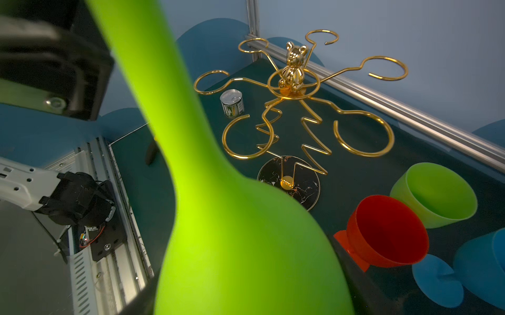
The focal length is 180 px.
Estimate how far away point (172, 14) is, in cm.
58.7
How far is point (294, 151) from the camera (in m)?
0.519
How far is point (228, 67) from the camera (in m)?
0.808
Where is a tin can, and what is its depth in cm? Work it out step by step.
Position in the image: (232, 103)
Opposite edges: (222, 106), (242, 101)
Size in the image = √((242 - 222)² + (106 - 101)²) = 21 px
Actual size ≈ 7.0 cm
Depth = focal length × actual size / size in the image = 180 × 7.0 / 21 = 60.0 cm
